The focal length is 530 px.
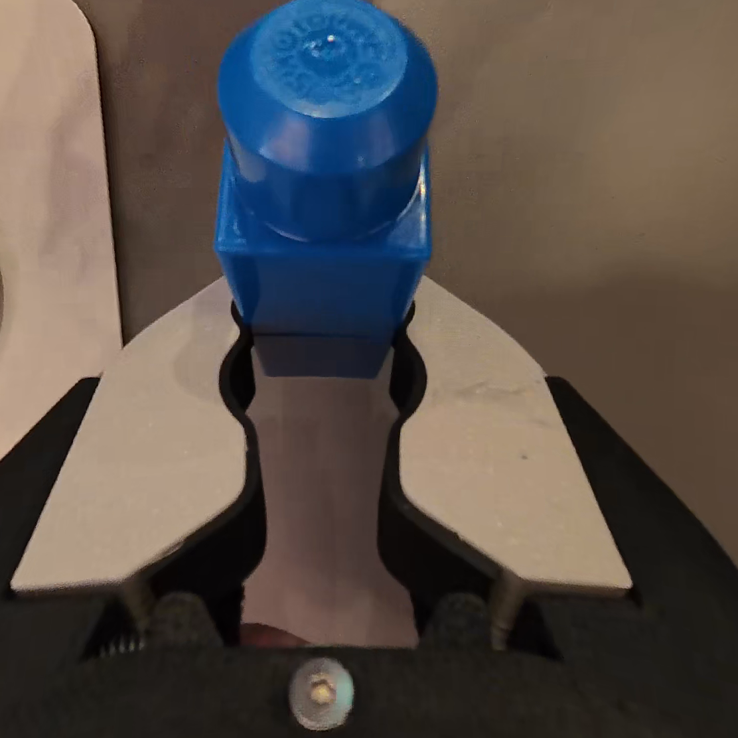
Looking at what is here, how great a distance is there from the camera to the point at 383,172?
6.3 centimetres

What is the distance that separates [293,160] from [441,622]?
0.053 metres

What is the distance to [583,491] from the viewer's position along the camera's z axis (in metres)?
0.077

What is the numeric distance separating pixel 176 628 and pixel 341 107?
0.193ft

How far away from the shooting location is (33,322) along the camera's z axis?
187 millimetres

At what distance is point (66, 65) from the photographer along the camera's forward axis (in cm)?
18.1

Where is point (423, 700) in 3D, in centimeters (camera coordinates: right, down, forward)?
(0.5, 3.0, 5.2)

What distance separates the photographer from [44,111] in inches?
7.17

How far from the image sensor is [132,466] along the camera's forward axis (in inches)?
2.94

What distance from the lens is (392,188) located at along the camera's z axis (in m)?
0.067

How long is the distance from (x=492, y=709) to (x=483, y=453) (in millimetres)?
35

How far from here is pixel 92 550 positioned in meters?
0.064

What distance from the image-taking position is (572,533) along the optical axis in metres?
0.072

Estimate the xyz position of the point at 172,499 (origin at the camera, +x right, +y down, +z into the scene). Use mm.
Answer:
(-26, 17, 71)

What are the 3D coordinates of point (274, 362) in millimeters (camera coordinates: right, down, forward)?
(-24, -2, 129)
